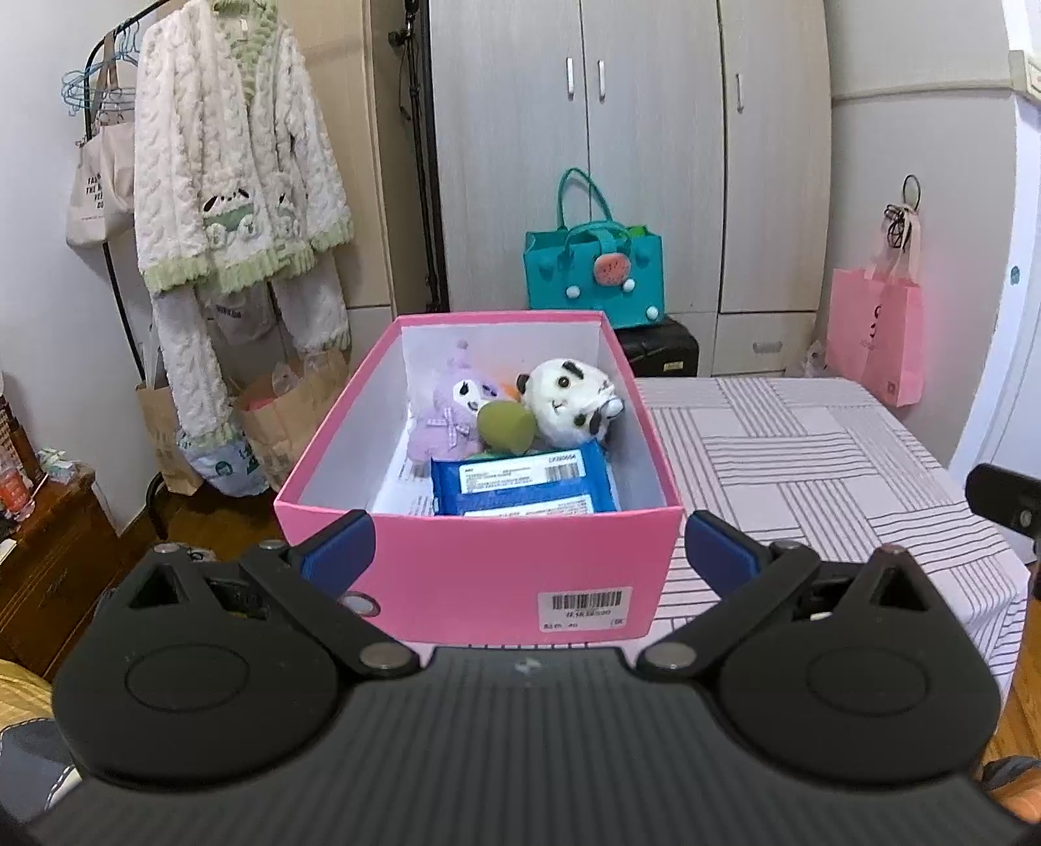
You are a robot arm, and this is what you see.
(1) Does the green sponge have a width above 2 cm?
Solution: yes
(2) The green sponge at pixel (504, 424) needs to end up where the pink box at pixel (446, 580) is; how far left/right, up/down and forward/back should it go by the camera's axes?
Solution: 2 cm to the left, 7 cm down, 13 cm back
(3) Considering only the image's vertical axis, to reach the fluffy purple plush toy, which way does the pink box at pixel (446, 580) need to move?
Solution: up
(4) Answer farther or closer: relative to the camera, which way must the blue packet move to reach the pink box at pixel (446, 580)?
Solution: closer
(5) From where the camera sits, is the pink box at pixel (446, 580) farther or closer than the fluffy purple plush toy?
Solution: closer
